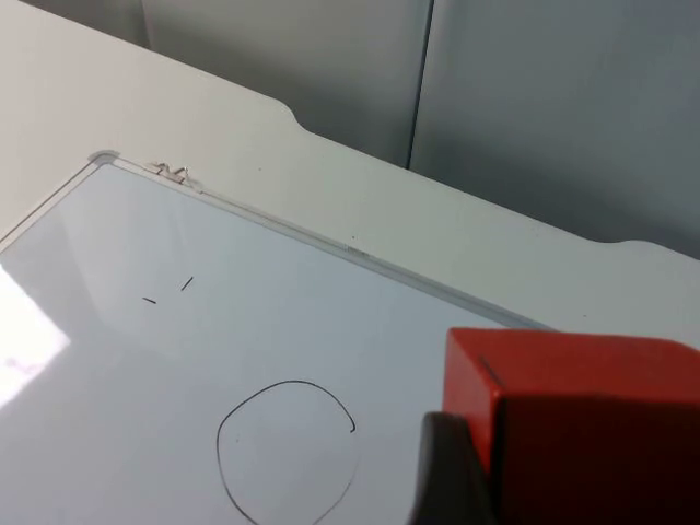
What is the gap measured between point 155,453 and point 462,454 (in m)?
0.439

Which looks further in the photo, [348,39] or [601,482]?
[348,39]

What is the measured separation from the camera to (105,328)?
0.562 metres

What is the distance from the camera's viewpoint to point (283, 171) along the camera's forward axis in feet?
2.334

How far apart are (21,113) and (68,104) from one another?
5.0 cm

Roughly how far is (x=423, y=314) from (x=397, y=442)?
0.127 meters

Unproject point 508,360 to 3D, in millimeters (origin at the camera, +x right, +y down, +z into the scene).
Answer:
(27, 13, 114)

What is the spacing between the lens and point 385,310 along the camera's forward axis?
0.592m

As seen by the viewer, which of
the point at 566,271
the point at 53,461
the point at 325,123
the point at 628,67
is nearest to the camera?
the point at 53,461

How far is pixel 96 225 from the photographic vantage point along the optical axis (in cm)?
63.6

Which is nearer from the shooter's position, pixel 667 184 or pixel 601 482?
pixel 601 482

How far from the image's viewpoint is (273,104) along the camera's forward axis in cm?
78.5

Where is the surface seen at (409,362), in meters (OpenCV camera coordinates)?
(0.051, 0.068, 0.558)

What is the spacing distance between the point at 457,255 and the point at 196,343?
26.3 cm

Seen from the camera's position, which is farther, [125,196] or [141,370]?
[125,196]

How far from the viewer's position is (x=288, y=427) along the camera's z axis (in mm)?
513

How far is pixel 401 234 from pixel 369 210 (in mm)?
45

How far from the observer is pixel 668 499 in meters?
0.098

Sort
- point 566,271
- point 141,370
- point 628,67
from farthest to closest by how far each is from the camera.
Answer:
point 566,271, point 628,67, point 141,370

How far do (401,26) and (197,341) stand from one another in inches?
14.96

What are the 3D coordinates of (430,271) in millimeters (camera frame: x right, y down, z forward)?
(78, -10, 633)

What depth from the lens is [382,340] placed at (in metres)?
0.570

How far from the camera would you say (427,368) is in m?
0.556
